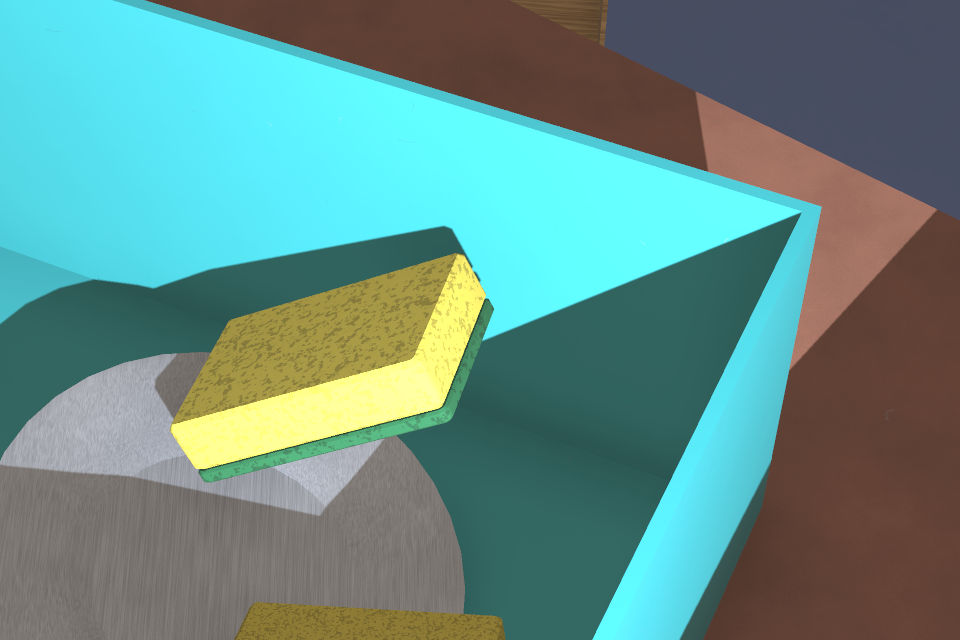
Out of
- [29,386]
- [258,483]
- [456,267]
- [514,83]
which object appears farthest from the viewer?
[514,83]

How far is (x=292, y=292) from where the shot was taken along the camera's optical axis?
0.860 meters

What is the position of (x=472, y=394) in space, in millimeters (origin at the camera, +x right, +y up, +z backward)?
(-3, -32, -856)

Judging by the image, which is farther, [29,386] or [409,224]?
[29,386]

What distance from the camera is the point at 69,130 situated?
0.850m

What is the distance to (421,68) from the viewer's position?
1.029 m

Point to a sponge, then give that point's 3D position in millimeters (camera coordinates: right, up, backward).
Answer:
(335, 370), at (-52, -18, -728)

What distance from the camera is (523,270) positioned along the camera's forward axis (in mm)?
791

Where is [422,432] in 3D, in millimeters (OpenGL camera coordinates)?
(-24, -48, -855)

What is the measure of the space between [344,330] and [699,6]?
1786 millimetres

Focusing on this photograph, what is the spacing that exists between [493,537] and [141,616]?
14.8cm

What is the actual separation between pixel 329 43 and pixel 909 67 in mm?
1482

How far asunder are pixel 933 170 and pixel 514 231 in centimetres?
157.4

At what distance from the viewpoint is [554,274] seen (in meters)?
0.785

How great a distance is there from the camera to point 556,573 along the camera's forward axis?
2.640ft

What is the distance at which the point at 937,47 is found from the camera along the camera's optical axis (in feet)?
7.940

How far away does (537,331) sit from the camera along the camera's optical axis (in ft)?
2.662

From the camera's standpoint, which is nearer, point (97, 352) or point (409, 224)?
point (409, 224)
